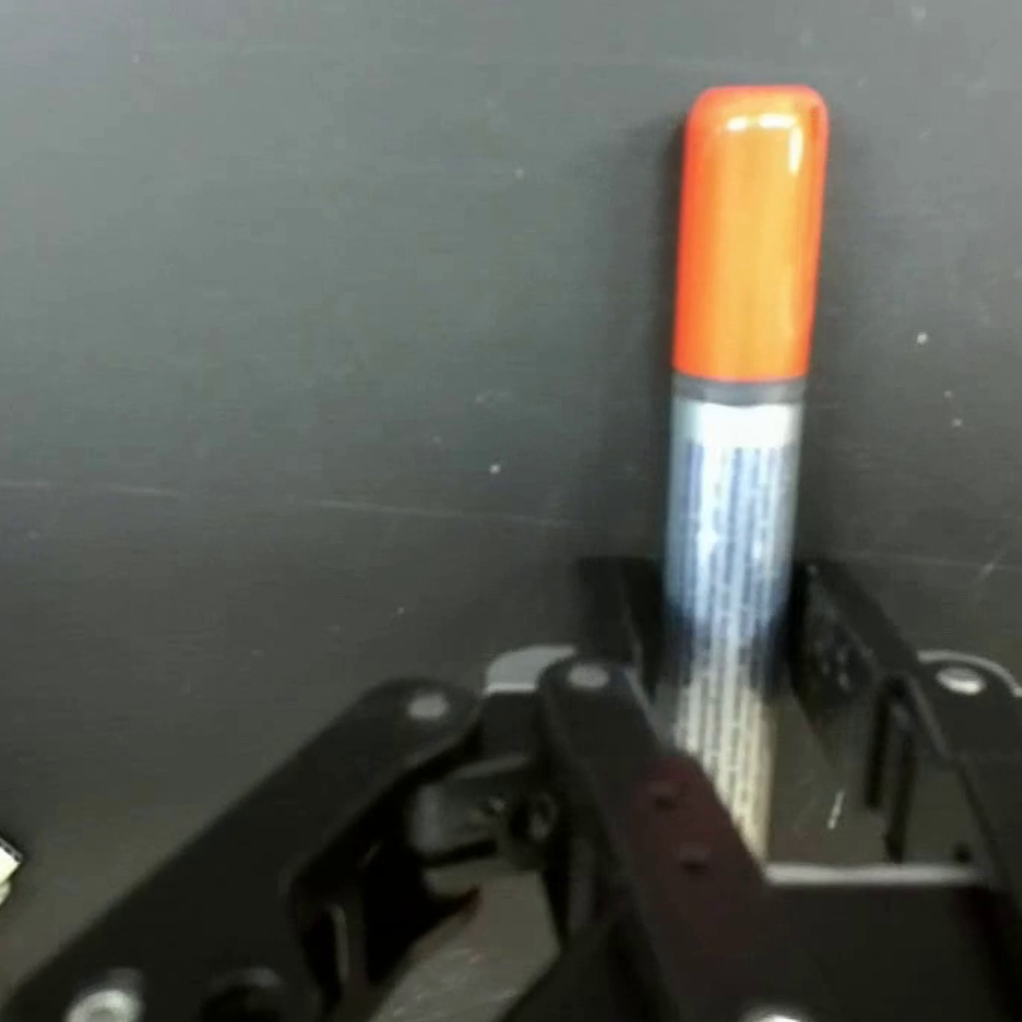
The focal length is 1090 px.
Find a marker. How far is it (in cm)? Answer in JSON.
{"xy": [760, 124], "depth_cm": 13.4}
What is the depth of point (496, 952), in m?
0.199
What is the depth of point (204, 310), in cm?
16.0
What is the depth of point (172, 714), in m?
0.184
